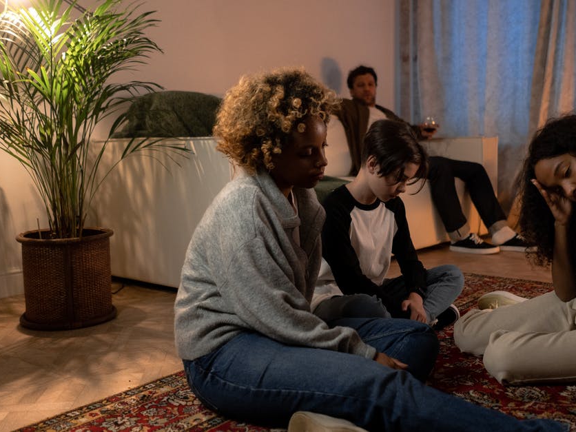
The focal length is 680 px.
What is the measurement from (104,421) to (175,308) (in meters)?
0.35

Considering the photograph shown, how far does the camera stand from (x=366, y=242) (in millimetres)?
2061

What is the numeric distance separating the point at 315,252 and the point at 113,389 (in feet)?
2.33

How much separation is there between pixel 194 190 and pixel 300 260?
4.63 feet

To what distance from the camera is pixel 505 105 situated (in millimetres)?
4630

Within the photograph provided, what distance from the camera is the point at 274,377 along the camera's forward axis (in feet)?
4.39

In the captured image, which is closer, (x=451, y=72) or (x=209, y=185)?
(x=209, y=185)

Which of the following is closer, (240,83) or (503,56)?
(240,83)

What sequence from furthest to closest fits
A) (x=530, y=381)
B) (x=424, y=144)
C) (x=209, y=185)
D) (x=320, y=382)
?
1. (x=424, y=144)
2. (x=209, y=185)
3. (x=530, y=381)
4. (x=320, y=382)

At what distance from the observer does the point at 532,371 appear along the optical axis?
5.51 feet

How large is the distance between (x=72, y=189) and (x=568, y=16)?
3.26 m

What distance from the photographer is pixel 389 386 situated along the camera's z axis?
125cm

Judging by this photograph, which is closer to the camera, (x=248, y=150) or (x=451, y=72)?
(x=248, y=150)

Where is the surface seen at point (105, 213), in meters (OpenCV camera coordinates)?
(-0.84, -0.01, 3.23)

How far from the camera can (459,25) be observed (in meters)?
4.82

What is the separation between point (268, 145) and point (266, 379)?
1.52 feet

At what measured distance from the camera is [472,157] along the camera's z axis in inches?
162

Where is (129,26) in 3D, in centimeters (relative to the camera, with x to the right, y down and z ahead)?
(-59, -71, 260)

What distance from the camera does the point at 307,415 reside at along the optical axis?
1264mm

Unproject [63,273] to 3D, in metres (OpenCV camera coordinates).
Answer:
(-0.81, 0.21, 2.53)

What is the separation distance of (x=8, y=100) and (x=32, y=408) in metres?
1.57

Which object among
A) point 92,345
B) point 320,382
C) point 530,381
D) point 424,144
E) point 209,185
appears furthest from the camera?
point 424,144

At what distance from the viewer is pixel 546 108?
437cm
